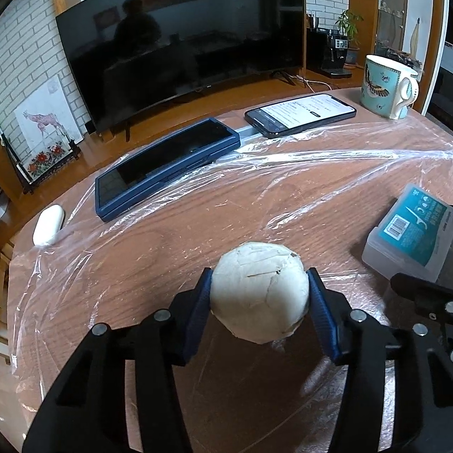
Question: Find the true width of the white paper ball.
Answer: 4.7 centimetres.

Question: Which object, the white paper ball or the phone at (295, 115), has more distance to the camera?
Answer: The phone.

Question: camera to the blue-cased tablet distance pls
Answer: 19.5 centimetres.

